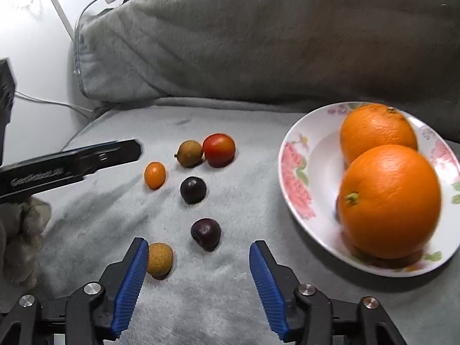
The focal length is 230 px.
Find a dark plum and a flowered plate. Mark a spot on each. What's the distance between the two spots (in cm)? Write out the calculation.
Dark plum: at (206, 234), depth: about 17.1 cm
Flowered plate: at (293, 174), depth: about 16.7 cm
Gap in the image plane: about 8.1 cm
Depth gap = 17.1 - 16.7 = 0.4 cm
Distance = sqrt(gap in the image plane^2 + depth gap^2) = sqrt(8.1^2 + 0.4^2) = 8.1 cm
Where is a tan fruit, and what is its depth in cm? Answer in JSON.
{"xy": [160, 258], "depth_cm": 16.7}
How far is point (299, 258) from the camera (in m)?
0.146
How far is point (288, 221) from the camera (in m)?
0.169
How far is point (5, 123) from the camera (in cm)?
13.8
